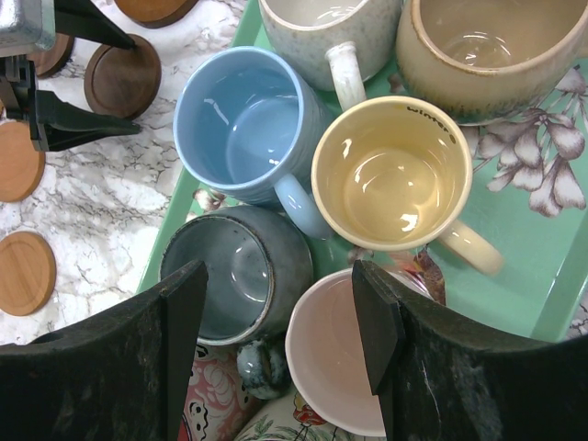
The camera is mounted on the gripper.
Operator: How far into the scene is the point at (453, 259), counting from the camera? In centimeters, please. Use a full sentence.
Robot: The point at (453, 259) lies at roughly 26.4 cm from the camera.
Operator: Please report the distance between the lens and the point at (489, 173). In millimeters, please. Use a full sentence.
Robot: In this image, the depth of the point at (489, 173) is roughly 260 mm.
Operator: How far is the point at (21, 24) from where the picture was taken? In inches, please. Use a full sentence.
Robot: The z-distance from the camera to the point at (21, 24) is 7.2 in.
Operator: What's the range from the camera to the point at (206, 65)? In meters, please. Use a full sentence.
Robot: From where the picture was taken, the point at (206, 65) is about 0.230 m away.
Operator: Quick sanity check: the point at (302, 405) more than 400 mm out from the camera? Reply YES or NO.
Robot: NO.
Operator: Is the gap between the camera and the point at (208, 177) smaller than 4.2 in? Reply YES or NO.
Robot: NO.
